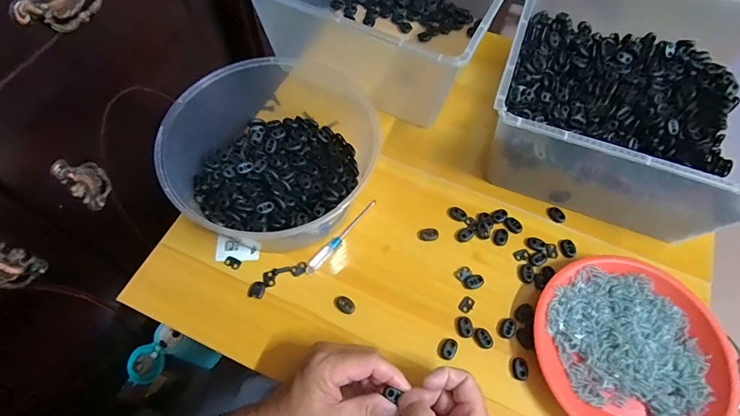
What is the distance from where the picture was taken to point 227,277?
462 millimetres

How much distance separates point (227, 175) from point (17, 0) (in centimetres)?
23.6

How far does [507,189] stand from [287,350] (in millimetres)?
334

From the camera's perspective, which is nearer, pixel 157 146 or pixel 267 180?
pixel 157 146

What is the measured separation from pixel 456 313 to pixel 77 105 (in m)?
0.458

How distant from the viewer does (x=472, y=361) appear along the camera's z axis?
430 mm

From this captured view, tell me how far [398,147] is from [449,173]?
7.7 cm

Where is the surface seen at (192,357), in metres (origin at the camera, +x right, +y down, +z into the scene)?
(-0.304, 0.257, 0.711)

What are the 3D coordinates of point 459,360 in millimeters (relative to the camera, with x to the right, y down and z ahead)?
(93, 158, 430)

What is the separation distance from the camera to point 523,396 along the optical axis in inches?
16.43

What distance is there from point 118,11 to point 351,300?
0.381 metres

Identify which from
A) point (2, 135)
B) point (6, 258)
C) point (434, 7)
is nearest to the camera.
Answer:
point (2, 135)

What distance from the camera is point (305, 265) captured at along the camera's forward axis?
0.471 metres

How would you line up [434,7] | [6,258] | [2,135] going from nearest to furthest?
[2,135]
[6,258]
[434,7]

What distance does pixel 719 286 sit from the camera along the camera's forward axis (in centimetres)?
108.4

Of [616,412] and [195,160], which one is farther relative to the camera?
[195,160]

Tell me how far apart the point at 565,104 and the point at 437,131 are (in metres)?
0.172

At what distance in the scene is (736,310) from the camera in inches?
40.65

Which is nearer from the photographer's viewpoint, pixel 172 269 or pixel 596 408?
pixel 596 408

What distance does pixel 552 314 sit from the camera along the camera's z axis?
43.6 cm

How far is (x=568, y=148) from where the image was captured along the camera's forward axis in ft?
1.455

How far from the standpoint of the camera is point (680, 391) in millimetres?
414

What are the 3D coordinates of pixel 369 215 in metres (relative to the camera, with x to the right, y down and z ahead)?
(-0.001, 0.010, 0.505)
